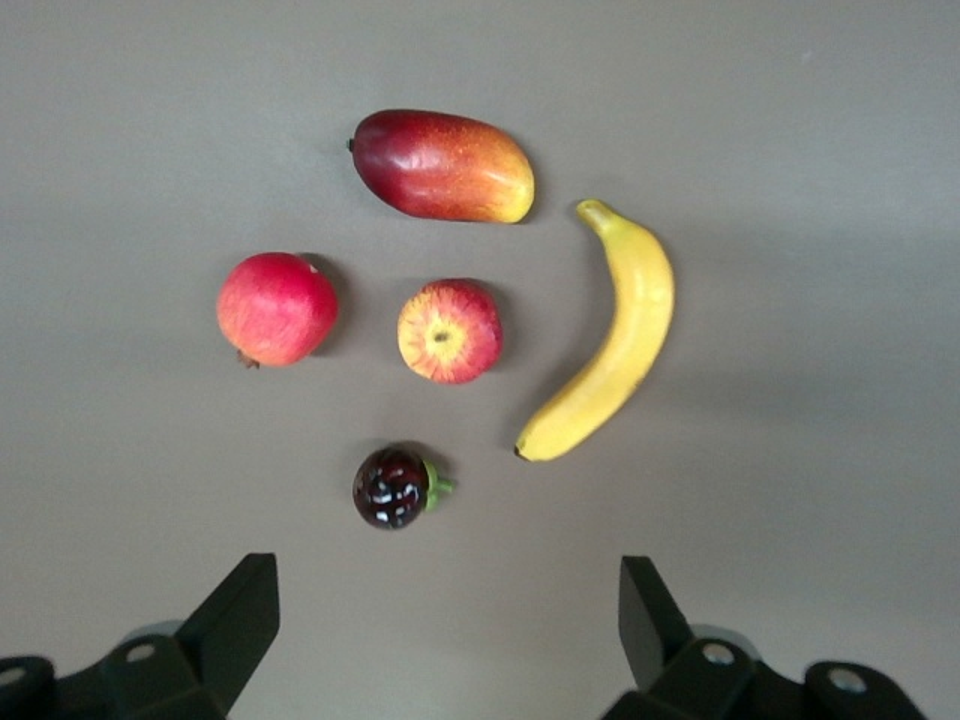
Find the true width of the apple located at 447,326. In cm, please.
6.7 cm
